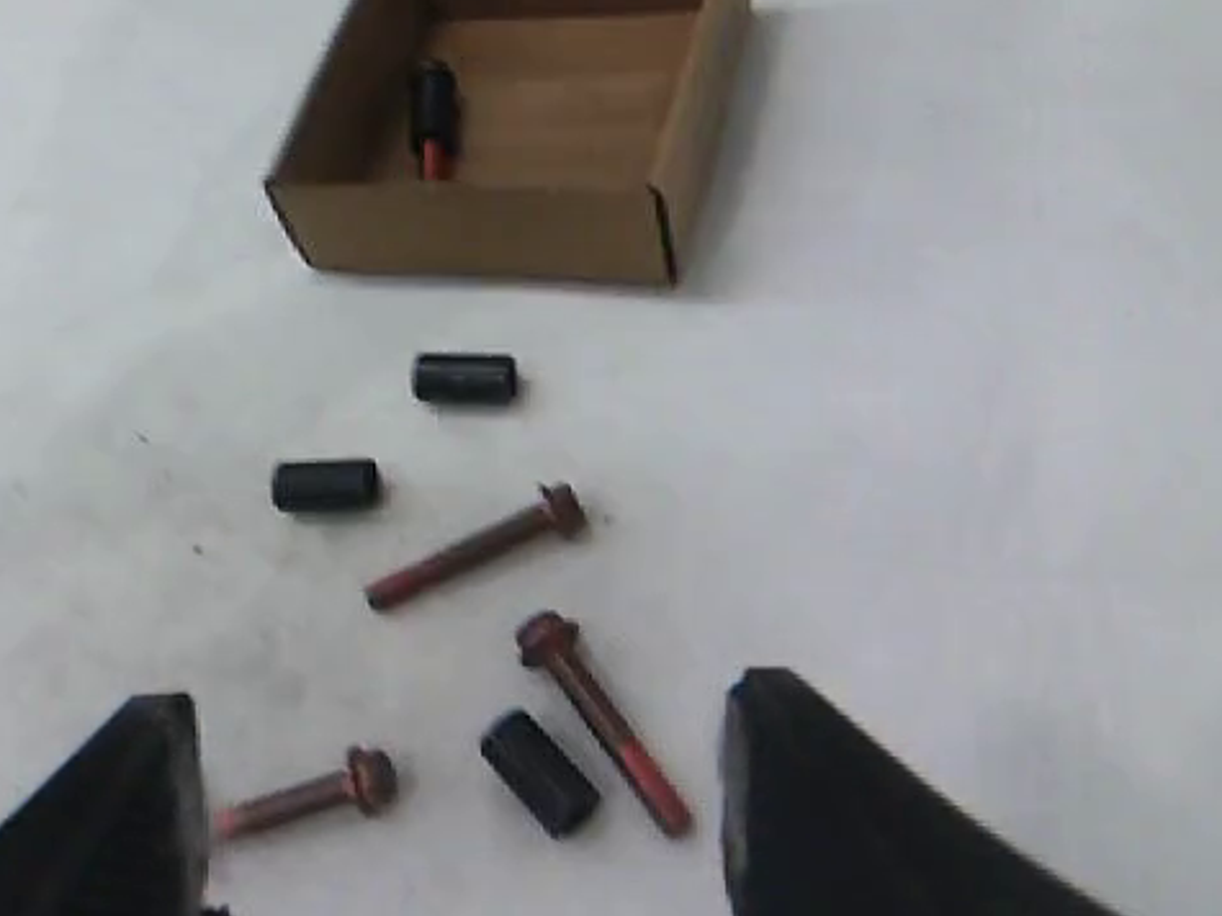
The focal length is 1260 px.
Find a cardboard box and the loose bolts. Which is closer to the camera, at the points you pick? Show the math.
Cardboard box: pixel (479, 232), depth ≈ 44.7 cm
Loose bolts: pixel (479, 546), depth ≈ 40.1 cm
Compare the depths: 40.1 < 44.7
Answer: loose bolts
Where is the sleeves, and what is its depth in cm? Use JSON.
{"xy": [464, 376], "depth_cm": 42.5}
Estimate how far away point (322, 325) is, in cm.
48.4
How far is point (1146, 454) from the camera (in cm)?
37.3
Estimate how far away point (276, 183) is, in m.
0.46
